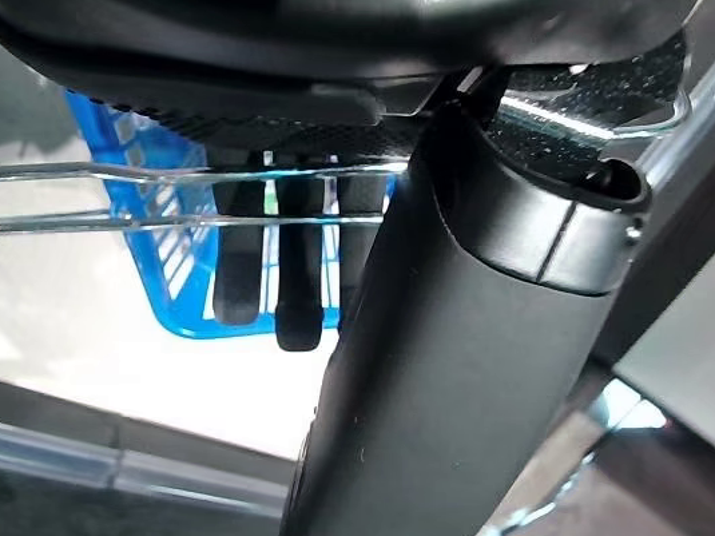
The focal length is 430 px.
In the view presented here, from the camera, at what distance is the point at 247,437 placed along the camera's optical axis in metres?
0.908

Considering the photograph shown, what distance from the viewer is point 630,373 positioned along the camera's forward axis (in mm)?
929

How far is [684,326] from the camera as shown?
88.5cm

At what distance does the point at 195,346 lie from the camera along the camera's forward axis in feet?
2.555

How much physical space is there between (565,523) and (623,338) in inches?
20.16

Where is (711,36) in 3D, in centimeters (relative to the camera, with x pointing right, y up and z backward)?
(61.3, 40.1, -76.4)

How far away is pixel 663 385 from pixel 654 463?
0.885 ft

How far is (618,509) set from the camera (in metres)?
1.042

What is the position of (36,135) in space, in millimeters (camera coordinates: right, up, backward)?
(-426, 176, -564)

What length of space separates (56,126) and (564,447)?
121.3 centimetres

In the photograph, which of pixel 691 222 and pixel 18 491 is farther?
pixel 691 222

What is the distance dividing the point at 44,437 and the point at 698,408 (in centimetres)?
108.9

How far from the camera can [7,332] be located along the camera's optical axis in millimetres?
648

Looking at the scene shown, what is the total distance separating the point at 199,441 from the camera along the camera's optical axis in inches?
32.25

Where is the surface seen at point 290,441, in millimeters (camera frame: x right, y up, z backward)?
(-147, -382, -956)

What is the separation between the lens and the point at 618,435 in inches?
43.12

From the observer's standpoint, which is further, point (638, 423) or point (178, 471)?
point (638, 423)

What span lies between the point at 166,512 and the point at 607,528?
3.203ft

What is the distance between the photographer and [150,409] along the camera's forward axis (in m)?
0.795

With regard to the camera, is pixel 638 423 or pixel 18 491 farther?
pixel 638 423

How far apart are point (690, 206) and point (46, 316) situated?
1131mm
